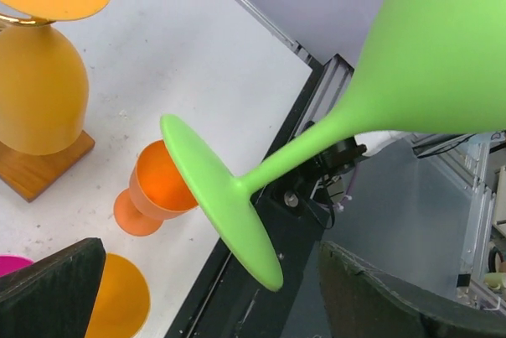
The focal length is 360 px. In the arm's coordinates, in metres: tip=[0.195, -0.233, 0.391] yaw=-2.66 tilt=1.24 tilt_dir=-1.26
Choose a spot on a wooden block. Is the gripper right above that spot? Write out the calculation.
Wooden block: at (27, 172)
Where the gripper would land: (91, 297)
Gap right in the picture ≈ -0.098 m
Gap up in the picture ≈ 0.151 m
Picture right, in the arm's axes = (cos(yaw), sin(yaw)) = (cos(-2.66), sin(-2.66)) = (-0.886, -0.463)
Picture up, in the arm's axes = (-sin(yaw), cos(yaw)) = (0.463, -0.886)
Move = gap right · picture right + gap up · picture up = -0.098 · (-0.886, -0.463) + 0.151 · (0.463, -0.886) = (0.157, -0.088) m
Target = tip + move = (0.195, -0.233) + (0.157, -0.088) = (0.352, -0.321) m
Length of the move = √(0.157² + (-0.088)²) = 0.180 m
Lined up (within 0.02 m)? 0.180 ≥ 0.02, so no
